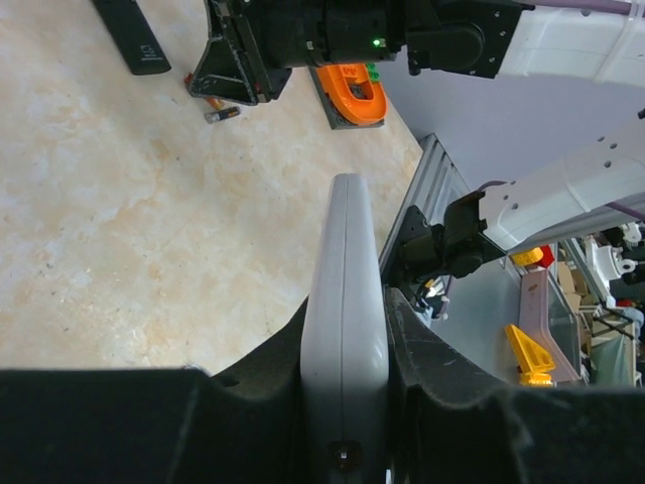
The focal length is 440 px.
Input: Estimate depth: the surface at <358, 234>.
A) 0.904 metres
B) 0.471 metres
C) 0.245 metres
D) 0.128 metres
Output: D
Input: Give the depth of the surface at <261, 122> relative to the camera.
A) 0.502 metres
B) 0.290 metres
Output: A
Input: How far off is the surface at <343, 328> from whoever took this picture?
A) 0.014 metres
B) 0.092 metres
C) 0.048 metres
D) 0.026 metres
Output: B
